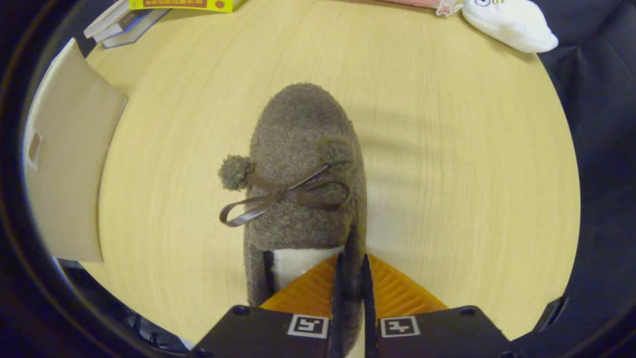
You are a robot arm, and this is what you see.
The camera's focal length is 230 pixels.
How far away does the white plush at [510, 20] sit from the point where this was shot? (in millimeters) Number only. 164
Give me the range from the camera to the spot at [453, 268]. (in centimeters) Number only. 18
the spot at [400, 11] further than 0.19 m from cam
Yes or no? Yes
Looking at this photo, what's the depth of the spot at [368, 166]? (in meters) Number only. 0.20
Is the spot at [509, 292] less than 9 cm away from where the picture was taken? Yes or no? No
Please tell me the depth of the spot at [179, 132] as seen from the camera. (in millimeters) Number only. 211
